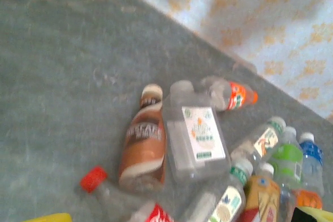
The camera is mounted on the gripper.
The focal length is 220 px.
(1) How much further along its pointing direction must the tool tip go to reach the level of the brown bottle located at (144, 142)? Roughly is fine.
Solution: 181 mm
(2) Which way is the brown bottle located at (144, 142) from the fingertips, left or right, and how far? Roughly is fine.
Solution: 47 mm left
